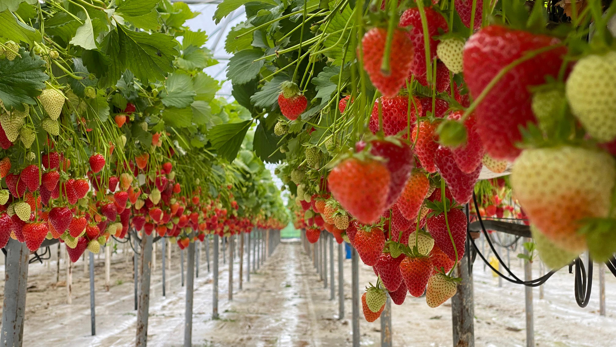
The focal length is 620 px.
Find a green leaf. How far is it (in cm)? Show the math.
Location: (146, 53)
Opposite edges: (118, 38), (172, 66)
Span in pixels = √((172 - 118)² + (66 - 38)²) = 61 px
Actual span ≈ 6.5 cm
Distance = focal length × actual span / span in pixels = 620 × 6.5 / 61 = 66.1 cm
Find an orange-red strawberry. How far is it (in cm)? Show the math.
Location: (395, 59)
Opposite edges: (382, 28), (393, 96)
Span in pixels = √((393 - 382)² + (96 - 28)²) = 69 px
Actual span ≈ 3.2 cm
Distance = focal length × actual span / span in pixels = 620 × 3.2 / 69 = 28.8 cm
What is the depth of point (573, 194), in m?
0.236
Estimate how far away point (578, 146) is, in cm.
24.1
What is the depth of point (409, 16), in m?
0.319
